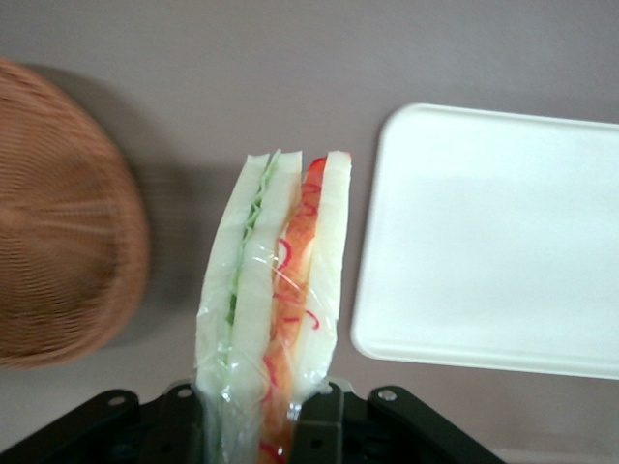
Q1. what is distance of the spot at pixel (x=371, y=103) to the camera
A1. Approximately 334 millimeters.

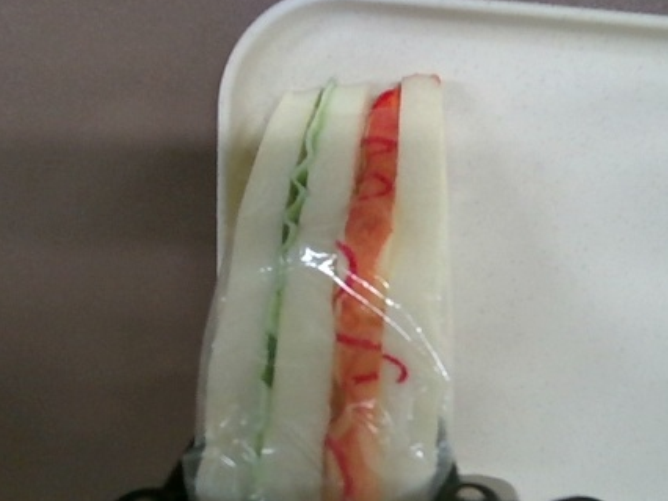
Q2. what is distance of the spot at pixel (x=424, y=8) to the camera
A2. Approximately 171 millimeters.

